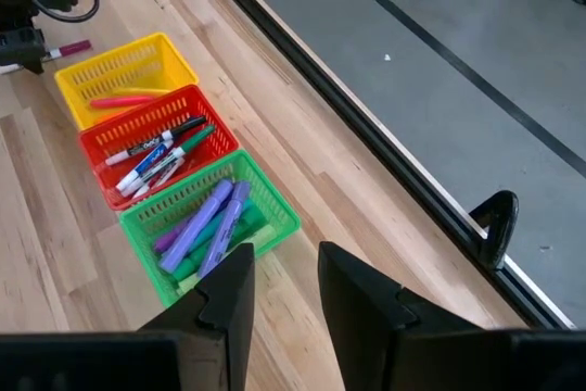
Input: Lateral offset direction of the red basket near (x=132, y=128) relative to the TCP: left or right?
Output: Left
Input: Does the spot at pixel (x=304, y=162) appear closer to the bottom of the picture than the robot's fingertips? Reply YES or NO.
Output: NO
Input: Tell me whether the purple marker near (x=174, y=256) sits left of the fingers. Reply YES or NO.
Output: YES
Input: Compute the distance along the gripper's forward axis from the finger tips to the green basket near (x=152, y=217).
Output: 25.0 cm
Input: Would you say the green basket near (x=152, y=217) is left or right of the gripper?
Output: Left
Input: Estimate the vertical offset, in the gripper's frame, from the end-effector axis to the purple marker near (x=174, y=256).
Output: 12.7 cm down
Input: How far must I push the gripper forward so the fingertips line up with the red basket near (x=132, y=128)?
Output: 33.2 cm
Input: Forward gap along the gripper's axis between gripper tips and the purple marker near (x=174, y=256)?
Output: 21.4 cm
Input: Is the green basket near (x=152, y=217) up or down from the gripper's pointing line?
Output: Down
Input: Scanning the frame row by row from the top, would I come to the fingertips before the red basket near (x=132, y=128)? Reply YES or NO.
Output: NO
